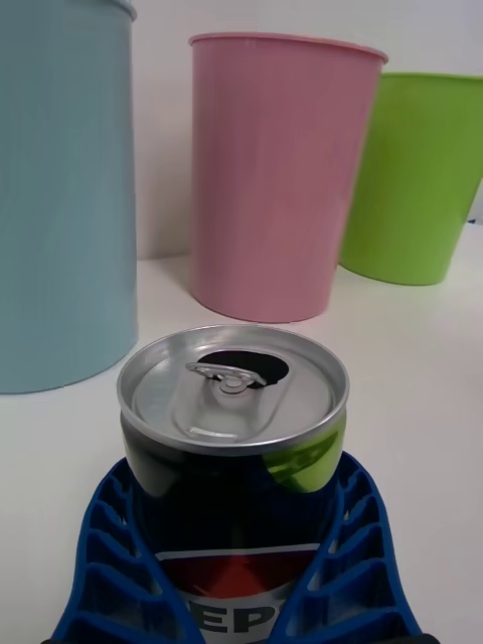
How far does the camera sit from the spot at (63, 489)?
202 mm
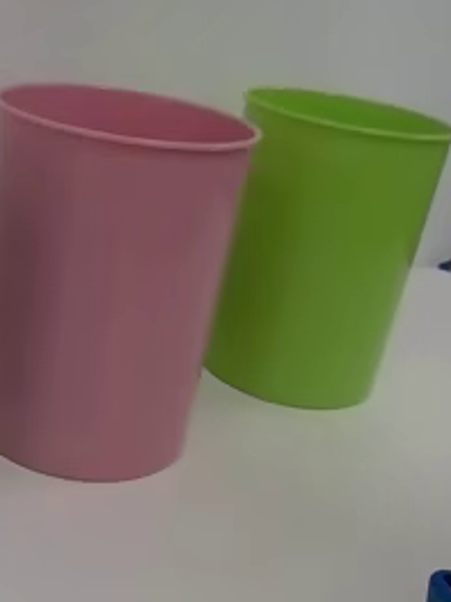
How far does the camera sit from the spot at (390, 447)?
698 mm
